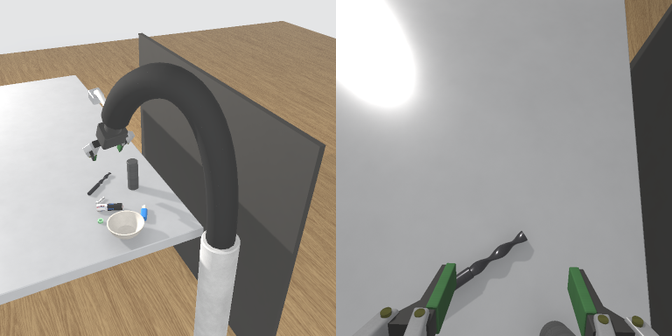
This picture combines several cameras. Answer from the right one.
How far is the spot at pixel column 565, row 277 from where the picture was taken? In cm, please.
Around 22.6 cm.
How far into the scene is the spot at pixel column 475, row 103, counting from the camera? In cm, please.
Around 29.7 cm.
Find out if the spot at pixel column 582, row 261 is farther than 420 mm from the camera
No.
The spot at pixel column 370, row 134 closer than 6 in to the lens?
No.
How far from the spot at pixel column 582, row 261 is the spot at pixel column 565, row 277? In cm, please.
Around 2.4 cm.
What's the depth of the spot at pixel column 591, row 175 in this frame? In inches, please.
Around 10.5 in.
